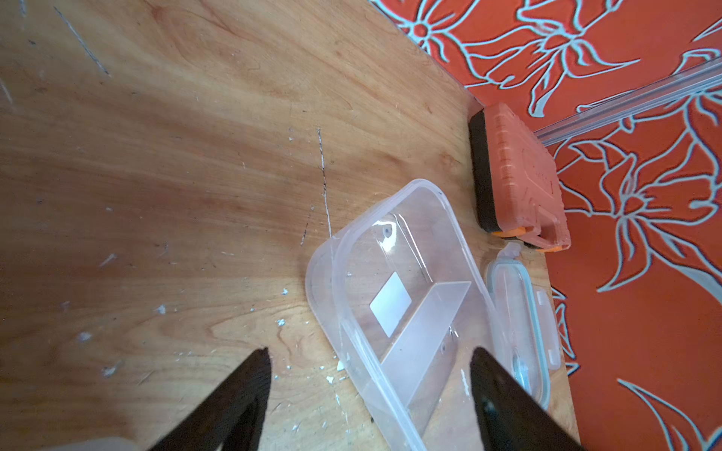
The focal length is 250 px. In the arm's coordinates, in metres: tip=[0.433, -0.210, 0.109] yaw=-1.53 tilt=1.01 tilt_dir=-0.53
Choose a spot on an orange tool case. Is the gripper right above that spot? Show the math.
Orange tool case: at (519, 183)
Where the gripper would land: (272, 340)
Offset right in the image ≈ 0.317 m
Offset up in the image ≈ 0.178 m
Image right, in the arm's axes = (cos(yaw), sin(yaw)) = (cos(-1.53), sin(-1.53)) = (0.041, -0.999)
Image up, in the arm's axes = (-sin(yaw), cos(yaw)) = (0.999, 0.041)
Move = offset right × image right + offset up × image up = 0.317 × (0.041, -0.999) + 0.178 × (0.999, 0.041) = (0.191, -0.309) m
New position = tip + move = (0.433, -0.210) + (0.191, -0.309) = (0.624, -0.519) m
Distance to move = √(0.191² + (-0.309)²) = 0.363 m
Lined up (within 0.02 m)? 0.363 ≥ 0.02, so no
